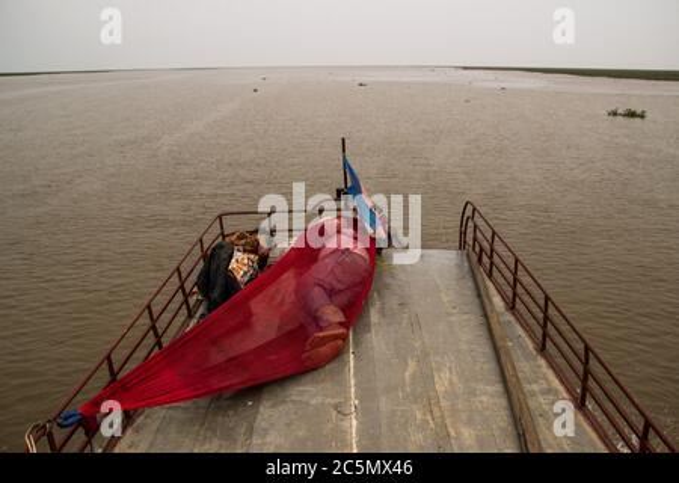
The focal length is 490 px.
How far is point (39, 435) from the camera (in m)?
4.738
